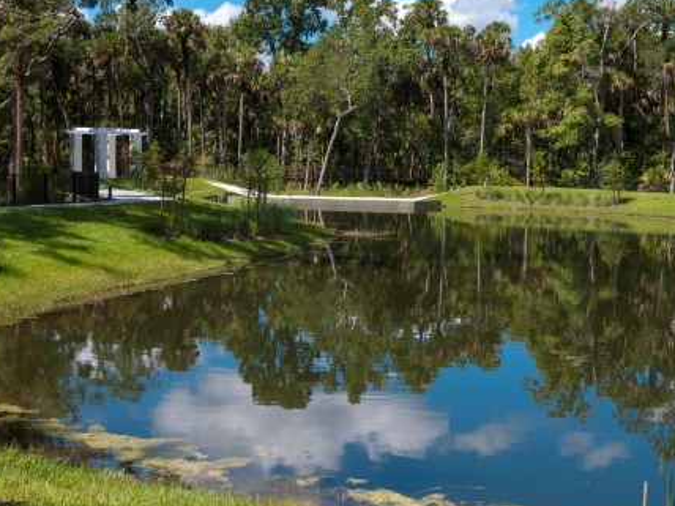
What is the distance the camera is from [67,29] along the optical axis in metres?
49.1

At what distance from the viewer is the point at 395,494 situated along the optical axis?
978cm

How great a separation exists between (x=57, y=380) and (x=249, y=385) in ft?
9.88

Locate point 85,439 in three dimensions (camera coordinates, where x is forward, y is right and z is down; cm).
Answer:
(1168, -314, 234)

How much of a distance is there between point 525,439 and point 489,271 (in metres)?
18.2

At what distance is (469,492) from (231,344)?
29.2 feet

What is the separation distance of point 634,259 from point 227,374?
22.6 m

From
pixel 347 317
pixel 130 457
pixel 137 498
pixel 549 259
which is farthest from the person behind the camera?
pixel 549 259

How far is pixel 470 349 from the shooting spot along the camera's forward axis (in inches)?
706

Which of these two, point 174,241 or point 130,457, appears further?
point 174,241

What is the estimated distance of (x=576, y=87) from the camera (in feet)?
231

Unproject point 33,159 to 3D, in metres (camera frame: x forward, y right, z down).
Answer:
(70.13, -23.01, -7.15)

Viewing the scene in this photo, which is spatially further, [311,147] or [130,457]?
[311,147]

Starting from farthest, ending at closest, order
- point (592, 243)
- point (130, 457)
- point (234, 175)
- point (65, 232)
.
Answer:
point (234, 175) → point (592, 243) → point (65, 232) → point (130, 457)

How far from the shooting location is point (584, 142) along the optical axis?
73.2 meters

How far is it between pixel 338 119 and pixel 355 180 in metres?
10.2

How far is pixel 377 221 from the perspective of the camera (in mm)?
52394

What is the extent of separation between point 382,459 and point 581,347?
26.2ft

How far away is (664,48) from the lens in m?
67.4

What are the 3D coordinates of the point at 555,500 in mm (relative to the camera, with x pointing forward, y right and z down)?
(9667, 2394, 2713)

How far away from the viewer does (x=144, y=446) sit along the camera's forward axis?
11375mm

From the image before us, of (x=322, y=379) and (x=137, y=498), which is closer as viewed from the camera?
(x=137, y=498)

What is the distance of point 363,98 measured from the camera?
70.6m
